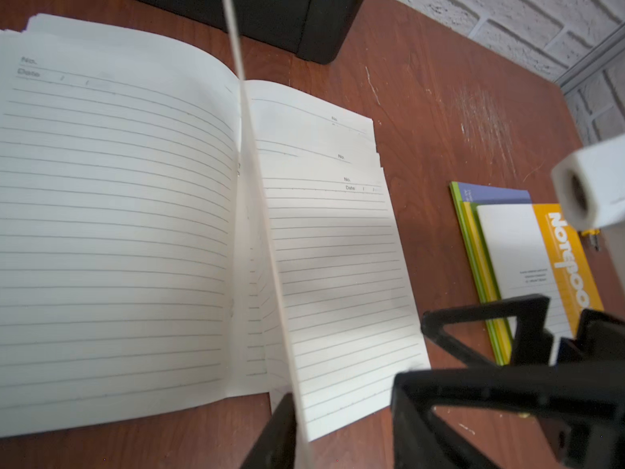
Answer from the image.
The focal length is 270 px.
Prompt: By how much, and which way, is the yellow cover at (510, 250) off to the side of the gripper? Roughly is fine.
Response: right: 18 cm

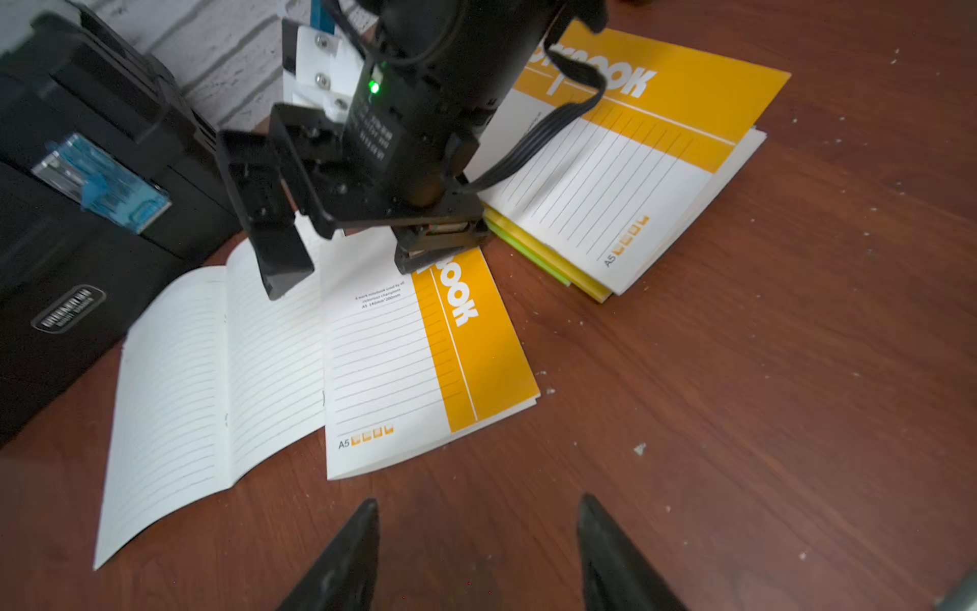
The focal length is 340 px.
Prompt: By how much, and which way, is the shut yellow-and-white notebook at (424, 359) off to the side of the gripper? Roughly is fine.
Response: left: 4 cm

